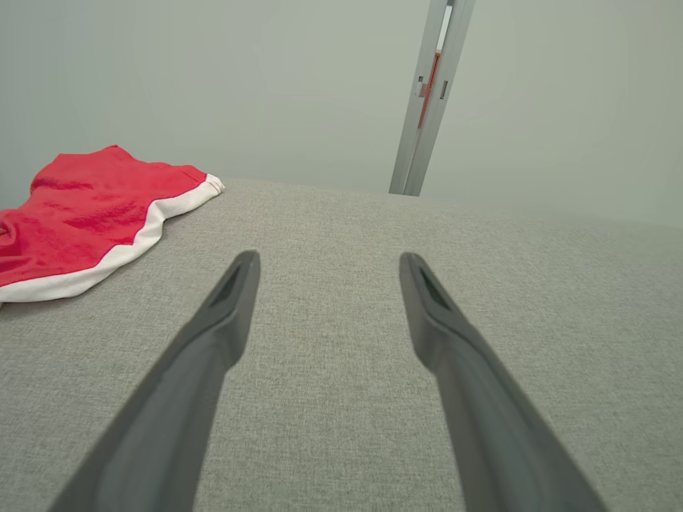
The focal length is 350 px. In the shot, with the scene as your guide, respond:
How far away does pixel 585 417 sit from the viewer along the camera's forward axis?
23.1 cm

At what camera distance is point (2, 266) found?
0.743 ft

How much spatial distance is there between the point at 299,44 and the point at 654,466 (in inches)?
29.11

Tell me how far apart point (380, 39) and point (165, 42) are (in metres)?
0.416

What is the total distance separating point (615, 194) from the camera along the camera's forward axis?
0.860m

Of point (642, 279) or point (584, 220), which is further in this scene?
point (584, 220)

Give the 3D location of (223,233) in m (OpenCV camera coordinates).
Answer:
(-0.117, -0.023, 0.340)

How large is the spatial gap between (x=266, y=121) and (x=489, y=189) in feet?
1.760

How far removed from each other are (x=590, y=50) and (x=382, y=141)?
0.435 metres

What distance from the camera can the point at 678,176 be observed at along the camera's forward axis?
843mm

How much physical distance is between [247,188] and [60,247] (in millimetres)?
227

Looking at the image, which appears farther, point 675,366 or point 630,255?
point 630,255

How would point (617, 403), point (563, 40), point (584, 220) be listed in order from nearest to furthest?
point (617, 403) < point (584, 220) < point (563, 40)

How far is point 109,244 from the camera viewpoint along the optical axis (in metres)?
0.281

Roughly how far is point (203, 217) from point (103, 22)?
560 millimetres

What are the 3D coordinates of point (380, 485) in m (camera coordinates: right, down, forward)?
(0.021, 0.121, 0.185)

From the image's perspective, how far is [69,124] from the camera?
2.295ft

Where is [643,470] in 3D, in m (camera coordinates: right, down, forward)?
(0.180, 0.128, 0.211)

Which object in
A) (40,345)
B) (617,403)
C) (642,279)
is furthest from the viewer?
(642,279)

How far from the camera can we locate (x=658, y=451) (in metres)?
0.221

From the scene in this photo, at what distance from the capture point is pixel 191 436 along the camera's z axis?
0.063 meters

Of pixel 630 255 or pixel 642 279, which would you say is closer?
pixel 642 279

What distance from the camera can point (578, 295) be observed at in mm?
333
